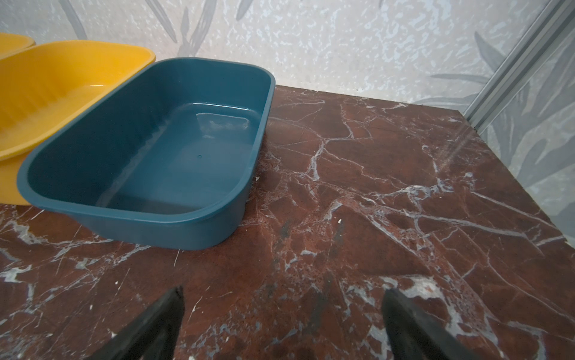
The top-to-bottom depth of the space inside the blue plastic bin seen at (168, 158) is 6.1 centimetres.
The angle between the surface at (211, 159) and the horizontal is 1 deg.
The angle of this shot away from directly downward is 43 deg.
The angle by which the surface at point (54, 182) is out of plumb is 4 deg.
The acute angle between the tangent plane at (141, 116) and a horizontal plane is 85 deg.
